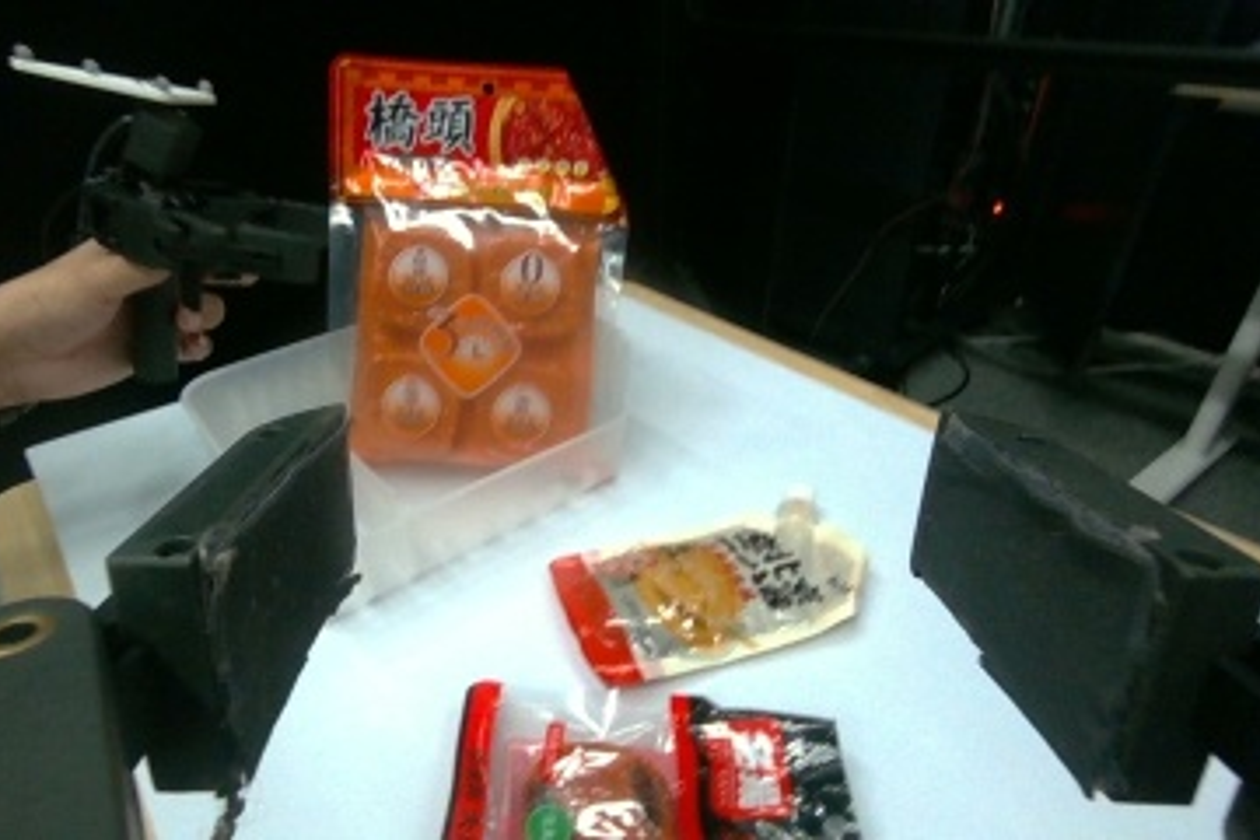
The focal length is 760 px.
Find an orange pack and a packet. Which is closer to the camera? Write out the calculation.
Orange pack: pixel (481, 225), depth ≈ 46.1 cm
Packet: pixel (680, 603), depth ≈ 37.2 cm
Compare the depths: 37.2 < 46.1
Closer to the camera: packet
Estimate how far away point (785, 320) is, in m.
1.75
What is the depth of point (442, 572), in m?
0.42
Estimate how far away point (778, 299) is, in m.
1.75
